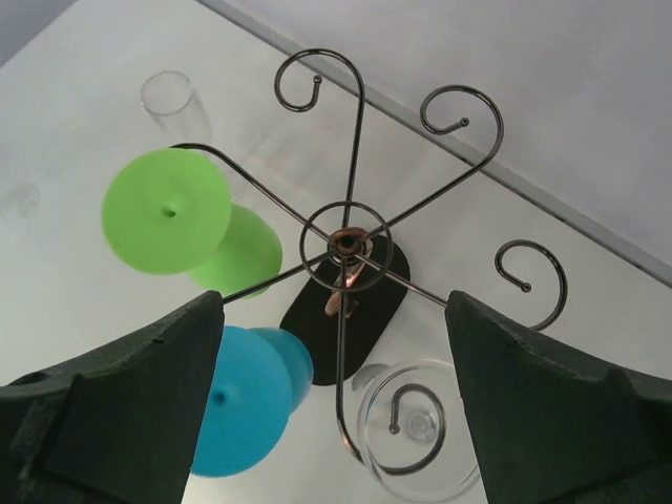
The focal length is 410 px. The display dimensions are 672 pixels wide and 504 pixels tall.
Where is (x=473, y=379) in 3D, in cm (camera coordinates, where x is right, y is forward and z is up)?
(3.9, 12.1, -3.8)

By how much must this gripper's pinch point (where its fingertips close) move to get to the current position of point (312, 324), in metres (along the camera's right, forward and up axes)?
(-0.034, 0.389, -0.079)

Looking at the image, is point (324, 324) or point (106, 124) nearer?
point (324, 324)

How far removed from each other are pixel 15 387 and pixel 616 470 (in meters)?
0.10

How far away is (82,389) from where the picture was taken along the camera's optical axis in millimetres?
69

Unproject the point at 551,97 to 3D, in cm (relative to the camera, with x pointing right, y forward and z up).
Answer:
(24.6, 47.1, 17.9)

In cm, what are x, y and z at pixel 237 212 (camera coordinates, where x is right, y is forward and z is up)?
(-7.9, 32.1, 3.1)

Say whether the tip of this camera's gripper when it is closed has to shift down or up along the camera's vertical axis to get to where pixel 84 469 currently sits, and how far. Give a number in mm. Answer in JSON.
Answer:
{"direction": "down", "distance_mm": 20}

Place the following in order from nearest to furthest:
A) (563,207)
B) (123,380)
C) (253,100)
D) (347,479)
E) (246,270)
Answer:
1. (123,380)
2. (246,270)
3. (347,479)
4. (563,207)
5. (253,100)

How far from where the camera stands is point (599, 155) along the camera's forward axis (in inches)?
19.66

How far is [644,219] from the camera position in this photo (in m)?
0.54

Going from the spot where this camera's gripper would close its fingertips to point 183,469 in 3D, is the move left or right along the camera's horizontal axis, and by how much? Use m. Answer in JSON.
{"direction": "left", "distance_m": 0.041}

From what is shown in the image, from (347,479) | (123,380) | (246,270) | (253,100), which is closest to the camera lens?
(123,380)

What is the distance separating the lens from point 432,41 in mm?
508

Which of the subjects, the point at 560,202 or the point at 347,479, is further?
the point at 560,202

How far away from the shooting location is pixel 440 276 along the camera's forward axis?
0.57 metres

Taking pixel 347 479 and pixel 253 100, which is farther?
pixel 253 100

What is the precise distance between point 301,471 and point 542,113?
1.745 ft

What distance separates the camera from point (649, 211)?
522 millimetres

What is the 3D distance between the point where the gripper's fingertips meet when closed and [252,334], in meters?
0.09

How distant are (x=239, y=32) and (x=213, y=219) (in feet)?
1.94

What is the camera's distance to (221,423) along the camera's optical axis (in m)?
0.21

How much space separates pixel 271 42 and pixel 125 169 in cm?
54.3

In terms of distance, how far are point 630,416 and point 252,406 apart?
0.610 feet

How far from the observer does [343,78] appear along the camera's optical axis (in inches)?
26.33

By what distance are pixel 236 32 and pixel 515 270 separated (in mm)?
593

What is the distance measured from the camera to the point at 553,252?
0.58 metres
